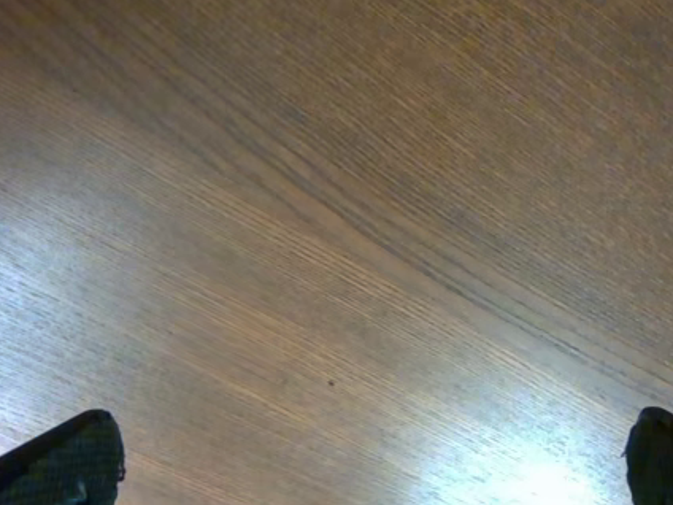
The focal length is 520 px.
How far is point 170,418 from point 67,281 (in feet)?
0.295

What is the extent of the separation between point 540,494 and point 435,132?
214 mm

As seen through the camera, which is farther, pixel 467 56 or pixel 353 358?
pixel 353 358

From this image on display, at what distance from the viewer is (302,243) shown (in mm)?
246

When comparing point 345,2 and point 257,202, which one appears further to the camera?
point 257,202

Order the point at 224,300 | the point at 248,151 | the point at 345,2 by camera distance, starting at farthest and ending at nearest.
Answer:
the point at 224,300
the point at 248,151
the point at 345,2

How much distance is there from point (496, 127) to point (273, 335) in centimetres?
14.6

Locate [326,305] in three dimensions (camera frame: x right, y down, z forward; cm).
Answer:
(-0.5, 2.6, 25.6)

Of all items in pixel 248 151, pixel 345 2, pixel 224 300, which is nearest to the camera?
pixel 345 2

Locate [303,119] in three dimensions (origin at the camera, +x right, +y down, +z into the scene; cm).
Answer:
(-1.4, -5.8, 22.6)

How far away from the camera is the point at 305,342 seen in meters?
0.264

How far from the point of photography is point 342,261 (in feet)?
0.809

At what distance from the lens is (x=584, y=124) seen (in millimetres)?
214

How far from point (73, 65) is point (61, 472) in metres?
0.198

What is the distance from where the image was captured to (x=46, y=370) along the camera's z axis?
28.4cm

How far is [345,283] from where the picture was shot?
251 millimetres

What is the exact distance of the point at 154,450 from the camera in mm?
297

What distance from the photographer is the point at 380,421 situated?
27.7 centimetres

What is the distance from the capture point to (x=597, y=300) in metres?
0.241

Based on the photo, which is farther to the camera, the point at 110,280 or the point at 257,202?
the point at 110,280

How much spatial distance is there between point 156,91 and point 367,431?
19.8cm

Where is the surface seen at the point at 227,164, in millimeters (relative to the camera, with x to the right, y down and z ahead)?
(-48, -40, 236)

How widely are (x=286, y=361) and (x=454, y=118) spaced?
146 mm
